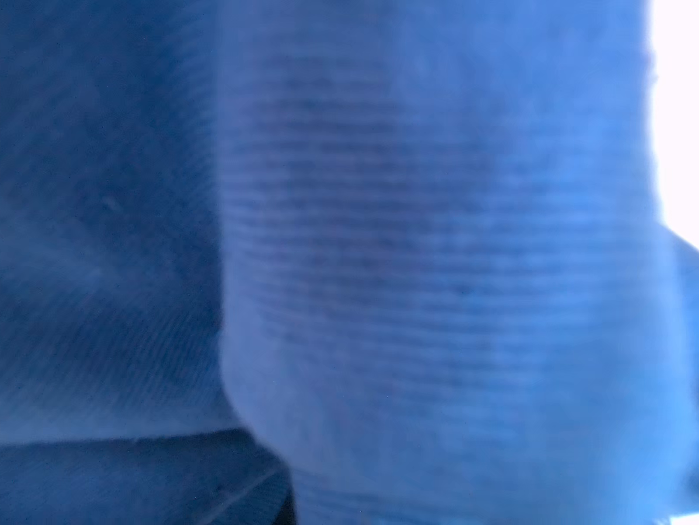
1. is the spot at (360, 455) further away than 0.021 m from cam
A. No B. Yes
B
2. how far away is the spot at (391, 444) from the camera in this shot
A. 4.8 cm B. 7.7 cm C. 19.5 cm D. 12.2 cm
A
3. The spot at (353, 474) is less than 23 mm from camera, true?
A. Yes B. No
B
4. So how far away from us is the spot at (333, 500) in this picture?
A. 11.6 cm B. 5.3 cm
B
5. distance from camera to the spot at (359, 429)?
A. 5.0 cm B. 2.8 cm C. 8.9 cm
A
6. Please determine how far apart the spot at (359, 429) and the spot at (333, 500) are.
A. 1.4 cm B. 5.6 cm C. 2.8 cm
A
